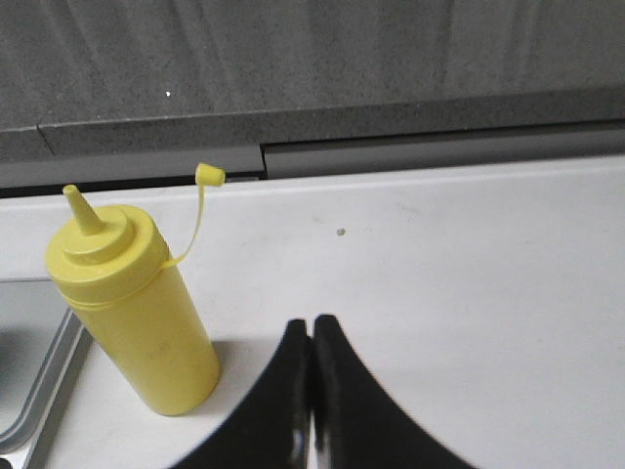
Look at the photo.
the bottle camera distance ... 25 cm.
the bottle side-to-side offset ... 11 cm left.
